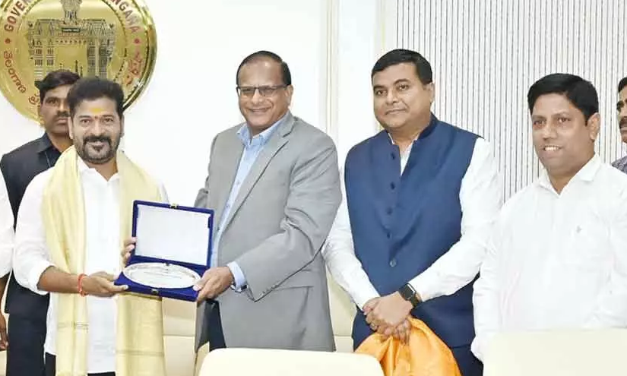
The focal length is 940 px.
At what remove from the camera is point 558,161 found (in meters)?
3.05

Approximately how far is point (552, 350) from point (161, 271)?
1398 mm

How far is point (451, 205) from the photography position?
336 centimetres

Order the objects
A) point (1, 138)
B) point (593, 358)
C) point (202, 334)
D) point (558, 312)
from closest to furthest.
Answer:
point (593, 358), point (558, 312), point (202, 334), point (1, 138)

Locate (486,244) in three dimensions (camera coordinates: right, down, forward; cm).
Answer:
(60, 20, 327)

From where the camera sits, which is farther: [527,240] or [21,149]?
[21,149]

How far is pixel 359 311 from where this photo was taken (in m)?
3.45

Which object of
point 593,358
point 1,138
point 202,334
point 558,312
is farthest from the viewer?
point 1,138

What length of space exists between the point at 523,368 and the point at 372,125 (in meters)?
2.93

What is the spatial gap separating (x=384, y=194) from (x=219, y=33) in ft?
6.68

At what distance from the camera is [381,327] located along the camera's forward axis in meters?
3.22

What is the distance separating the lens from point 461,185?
3371 millimetres

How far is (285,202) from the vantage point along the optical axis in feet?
11.2

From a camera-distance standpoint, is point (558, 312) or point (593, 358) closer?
point (593, 358)

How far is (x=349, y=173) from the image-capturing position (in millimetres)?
3528

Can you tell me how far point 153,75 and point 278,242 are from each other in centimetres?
208

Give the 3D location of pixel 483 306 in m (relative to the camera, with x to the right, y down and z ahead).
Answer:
(0.56, 0.39, 3.09)

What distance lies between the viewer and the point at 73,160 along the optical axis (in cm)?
333

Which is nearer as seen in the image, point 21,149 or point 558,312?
point 558,312

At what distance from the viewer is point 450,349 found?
336cm

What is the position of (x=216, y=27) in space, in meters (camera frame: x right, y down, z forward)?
(-0.53, -0.87, 5.07)

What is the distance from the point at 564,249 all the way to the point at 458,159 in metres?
0.55

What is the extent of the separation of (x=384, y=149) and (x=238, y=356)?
148 centimetres
